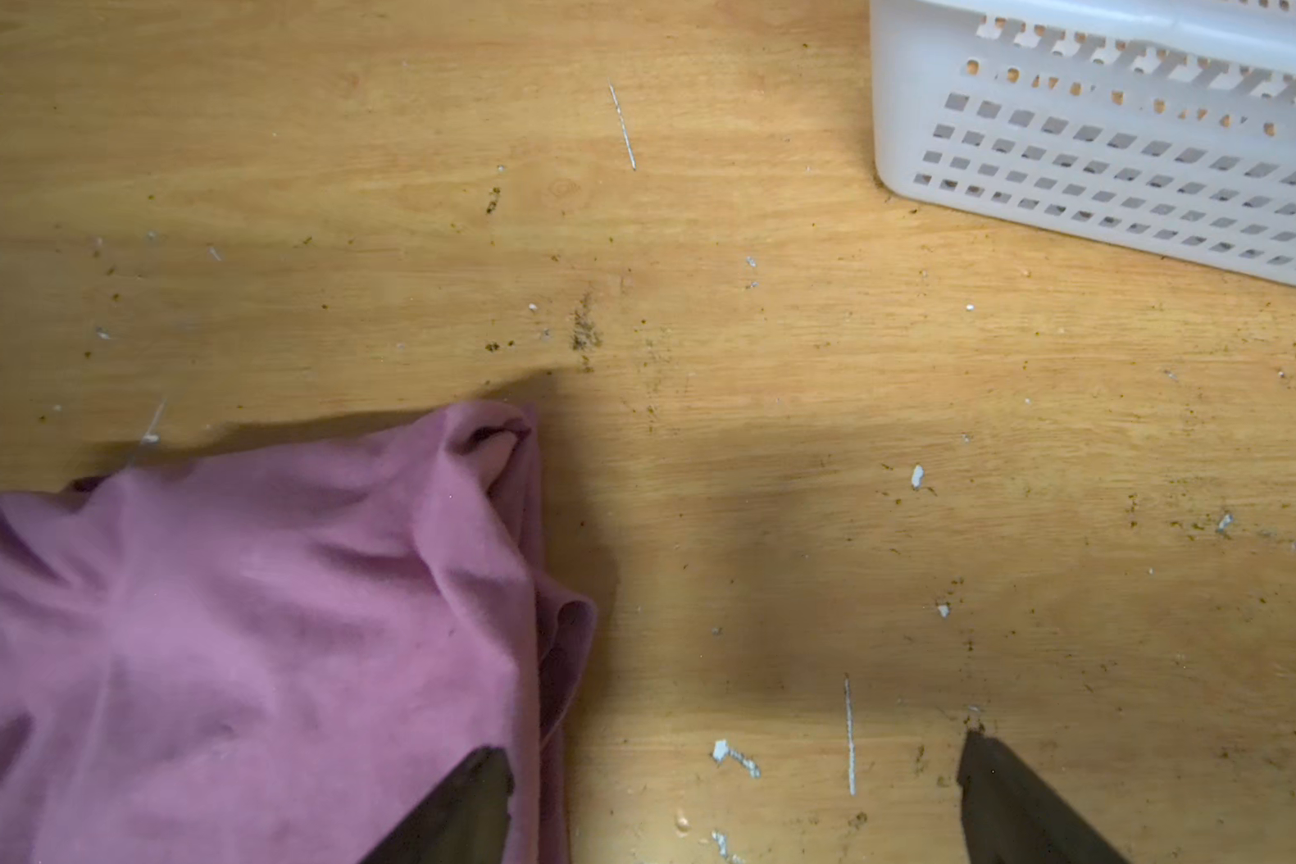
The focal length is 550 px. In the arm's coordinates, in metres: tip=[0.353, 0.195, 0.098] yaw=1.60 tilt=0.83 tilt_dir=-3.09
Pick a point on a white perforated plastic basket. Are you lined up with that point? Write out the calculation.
White perforated plastic basket: at (1233, 120)
Going straight down, the gripper lands at: (722, 736)
Gap right in the image ≈ 0.146 m
Gap up in the image ≈ 0.157 m
Image right, in the arm's axes = (cos(yaw), sin(yaw)) = (cos(1.60), sin(1.60)) = (-0.029, 1.000)
Image up, in the arm's axes = (-sin(yaw), cos(yaw)) = (-1.000, -0.029)
Move = gap right * image right + gap up * image up = 0.146 * (-0.029, 1.000) + 0.157 * (-1.000, -0.029) = (-0.161, 0.141) m
Goal = tip + move = (0.353, 0.195) + (-0.161, 0.141) = (0.192, 0.336) m
Length of the move = sqrt((-0.161)^2 + 0.141^2) = 0.214 m
Lined up (within 0.02 m)? 0.214 >= 0.02, so no
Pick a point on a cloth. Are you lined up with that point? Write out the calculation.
Cloth: at (228, 646)
Going straight down, the gripper lands at: (722, 736)
Gap right in the image ≈ -0.147 m
Gap up in the image ≈ 0.022 m
Image right, in the arm's axes = (cos(yaw), sin(yaw)) = (cos(1.60), sin(1.60)) = (-0.029, 1.000)
Image up, in the arm's axes = (-sin(yaw), cos(yaw)) = (-1.000, -0.029)
Move = gap right * image right + gap up * image up = -0.147 * (-0.029, 1.000) + 0.022 * (-1.000, -0.029) = (-0.018, -0.148) m
Goal = tip + move = (0.353, 0.195) + (-0.018, -0.148) = (0.335, 0.047) m
Length of the move = sqrt((-0.018)^2 + (-0.148)^2) = 0.149 m
Lined up (within 0.02 m)? 0.149 >= 0.02, so no
